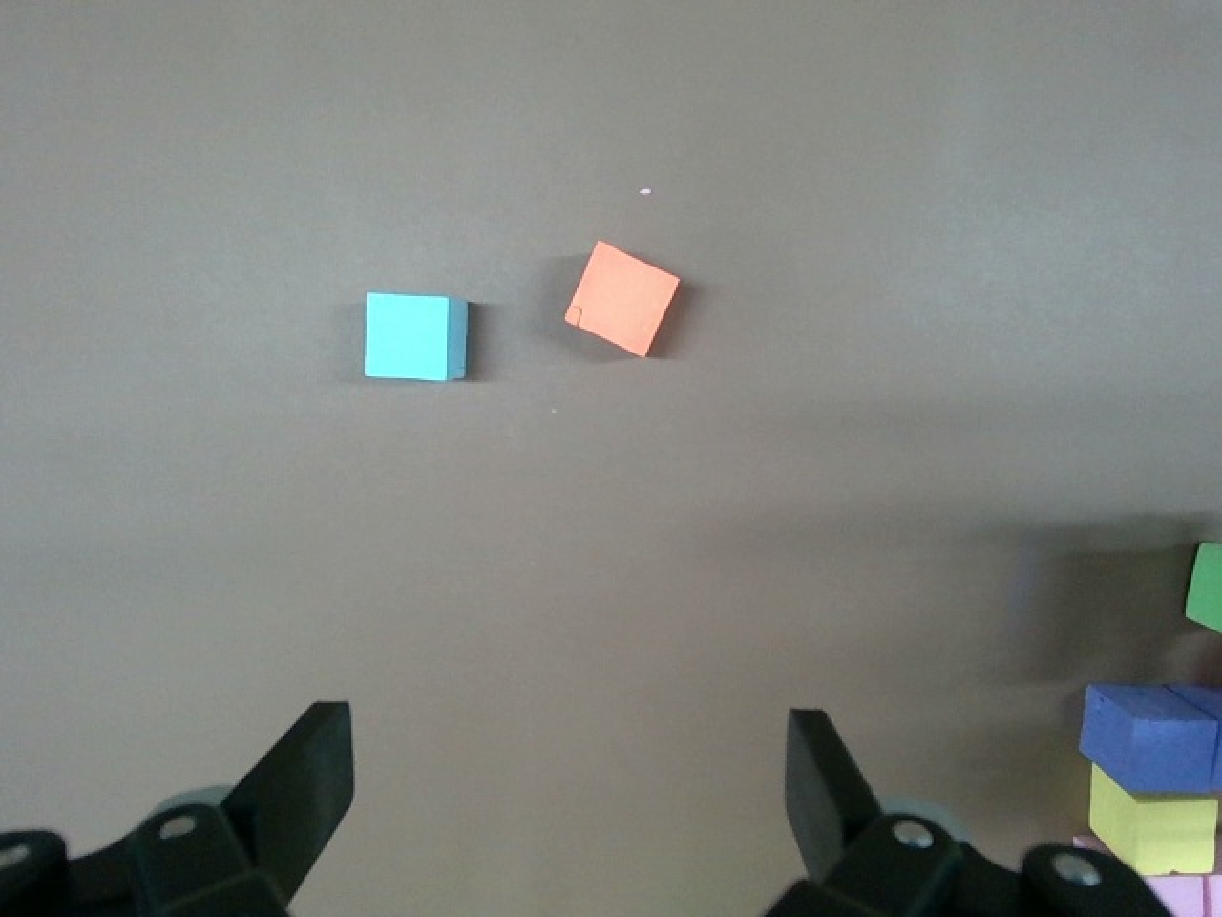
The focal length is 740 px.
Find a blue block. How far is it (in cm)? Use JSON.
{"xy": [413, 333], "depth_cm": 52.1}
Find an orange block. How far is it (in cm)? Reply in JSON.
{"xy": [621, 297], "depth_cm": 51.4}
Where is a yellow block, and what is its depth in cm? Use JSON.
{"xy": [1159, 831], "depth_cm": 56.8}
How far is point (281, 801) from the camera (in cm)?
11.9
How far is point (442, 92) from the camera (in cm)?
55.3
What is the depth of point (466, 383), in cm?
58.7
